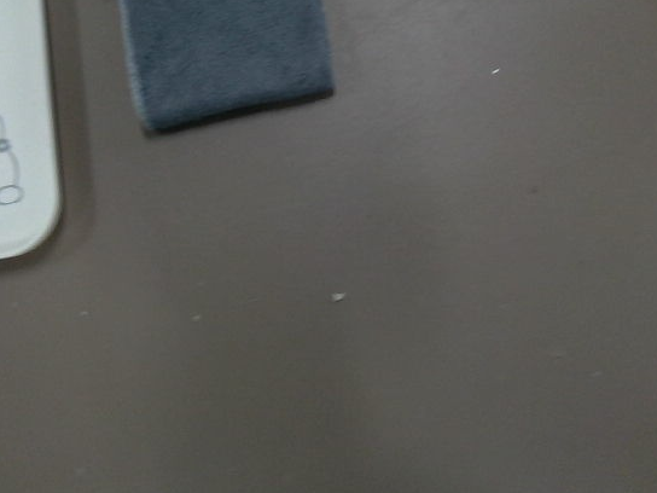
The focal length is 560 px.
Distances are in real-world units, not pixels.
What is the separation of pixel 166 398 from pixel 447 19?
286mm

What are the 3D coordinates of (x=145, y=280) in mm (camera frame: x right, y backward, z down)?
(-112, -343, 21)

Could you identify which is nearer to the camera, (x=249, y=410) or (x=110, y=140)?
(x=249, y=410)

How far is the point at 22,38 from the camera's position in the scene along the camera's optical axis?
14.36 inches

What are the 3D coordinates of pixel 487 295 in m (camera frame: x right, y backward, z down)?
(0.092, -0.323, 0.028)

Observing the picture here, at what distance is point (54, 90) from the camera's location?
1.182ft

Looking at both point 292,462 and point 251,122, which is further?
point 251,122

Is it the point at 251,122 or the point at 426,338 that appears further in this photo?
the point at 251,122

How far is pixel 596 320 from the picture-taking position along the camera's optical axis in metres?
0.32

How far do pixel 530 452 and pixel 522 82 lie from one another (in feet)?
0.70

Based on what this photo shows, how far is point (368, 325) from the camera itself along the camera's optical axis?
1.075 ft

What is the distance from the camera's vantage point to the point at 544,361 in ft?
1.04

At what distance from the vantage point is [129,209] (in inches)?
13.70

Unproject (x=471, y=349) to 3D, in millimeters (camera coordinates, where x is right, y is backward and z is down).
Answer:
(82, -321, 59)

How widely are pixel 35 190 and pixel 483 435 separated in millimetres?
309

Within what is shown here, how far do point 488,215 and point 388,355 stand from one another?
10.1cm

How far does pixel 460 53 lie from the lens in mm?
338

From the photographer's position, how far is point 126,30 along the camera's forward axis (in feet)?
1.15

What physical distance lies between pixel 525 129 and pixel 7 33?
338mm

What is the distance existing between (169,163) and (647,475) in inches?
12.95

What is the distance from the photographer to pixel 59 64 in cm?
36.2
